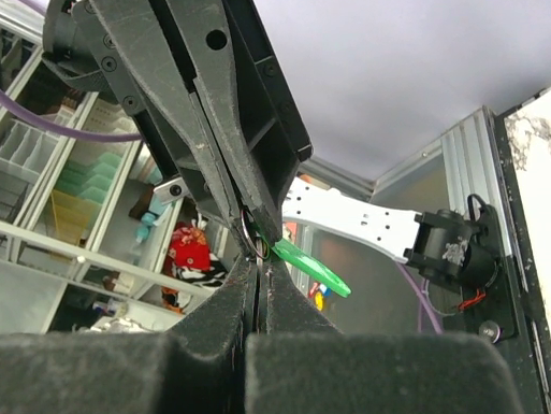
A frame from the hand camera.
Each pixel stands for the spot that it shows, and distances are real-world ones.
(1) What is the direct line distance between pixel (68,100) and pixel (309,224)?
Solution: about 2.19 meters
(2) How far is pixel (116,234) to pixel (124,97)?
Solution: about 2.39 meters
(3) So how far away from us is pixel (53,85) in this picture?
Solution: about 2.28 meters
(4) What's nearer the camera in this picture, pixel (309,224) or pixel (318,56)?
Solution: pixel (309,224)
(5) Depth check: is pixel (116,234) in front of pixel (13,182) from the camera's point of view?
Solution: no
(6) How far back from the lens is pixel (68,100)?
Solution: about 2.30 meters
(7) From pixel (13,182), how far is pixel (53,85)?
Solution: about 0.60 meters
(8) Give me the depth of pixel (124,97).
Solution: about 0.18 meters
